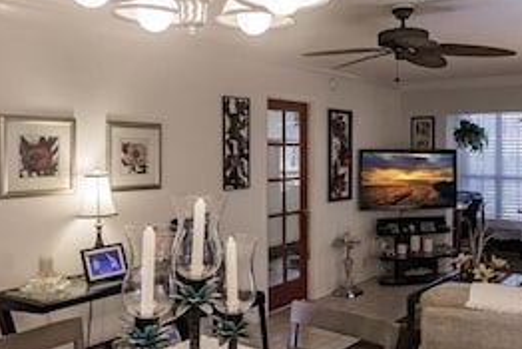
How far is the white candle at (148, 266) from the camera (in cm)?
131.3
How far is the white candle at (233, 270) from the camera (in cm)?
146.1
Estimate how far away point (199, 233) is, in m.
1.438
